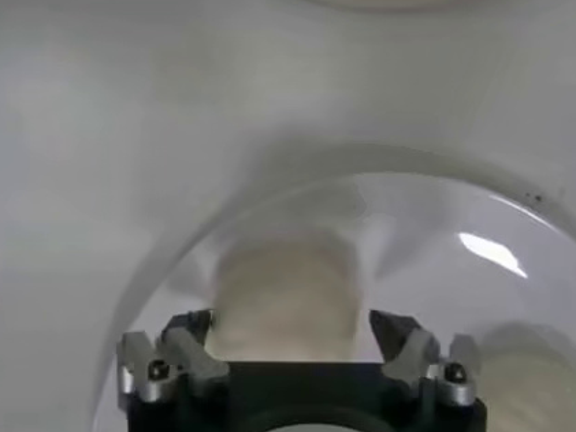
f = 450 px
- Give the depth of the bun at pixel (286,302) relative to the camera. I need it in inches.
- The bun at pixel (286,302) sits about 9.3 in away.
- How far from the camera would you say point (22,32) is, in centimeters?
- 27.2 cm, roughly.
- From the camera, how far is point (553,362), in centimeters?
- It's 25.3 cm away.
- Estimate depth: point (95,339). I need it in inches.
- It's 10.0 in away.
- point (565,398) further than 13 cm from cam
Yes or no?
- Yes
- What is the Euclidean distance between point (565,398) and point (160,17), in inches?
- Around 12.5 in.
